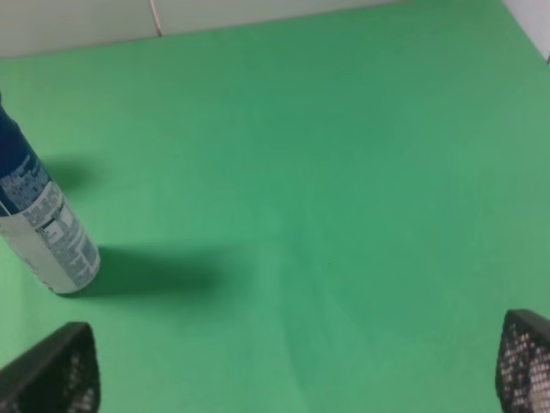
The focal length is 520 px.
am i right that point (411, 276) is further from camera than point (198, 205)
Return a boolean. false
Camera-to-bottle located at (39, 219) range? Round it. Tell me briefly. Around 35 cm.
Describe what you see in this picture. A blue and white bottle with a printed label stands at the left of a plain green surface, with two dark, speckled gripper fingers at the lower corners and a pale wall along the top.
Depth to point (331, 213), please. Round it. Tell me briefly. 45 cm, roughly.
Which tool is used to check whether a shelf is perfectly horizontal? A spirit level
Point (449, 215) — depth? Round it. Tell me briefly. I'd say 44 cm.
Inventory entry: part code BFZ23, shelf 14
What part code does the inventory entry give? The part code is BFZ23.
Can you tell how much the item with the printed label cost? No, I can't tell its price from the photo.
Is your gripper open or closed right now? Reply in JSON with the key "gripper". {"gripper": "open"}
